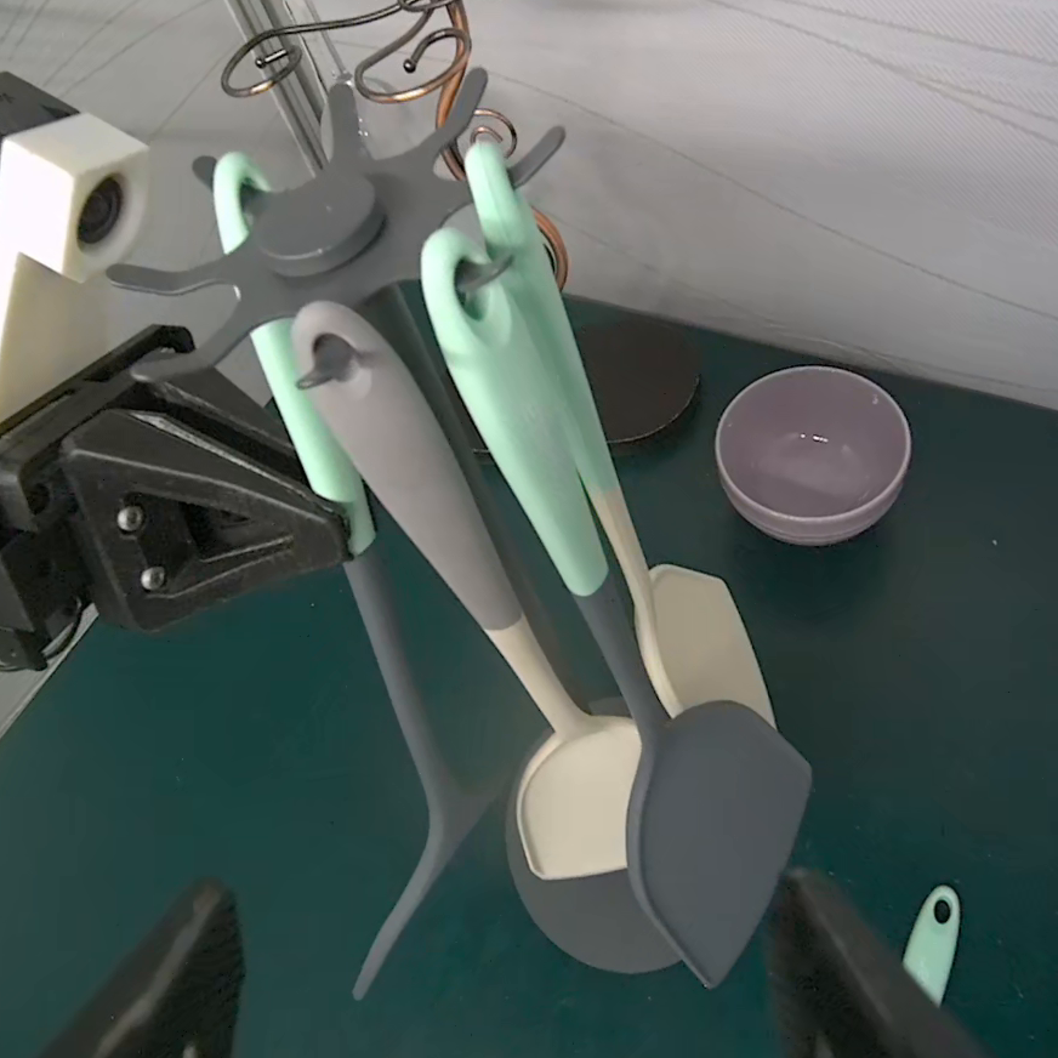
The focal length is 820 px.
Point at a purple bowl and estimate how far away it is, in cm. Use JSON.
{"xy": [808, 455], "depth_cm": 56.4}
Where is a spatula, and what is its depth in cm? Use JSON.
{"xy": [276, 352], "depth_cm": 20.0}
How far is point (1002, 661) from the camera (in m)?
0.479
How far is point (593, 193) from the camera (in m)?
0.661
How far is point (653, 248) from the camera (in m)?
0.668
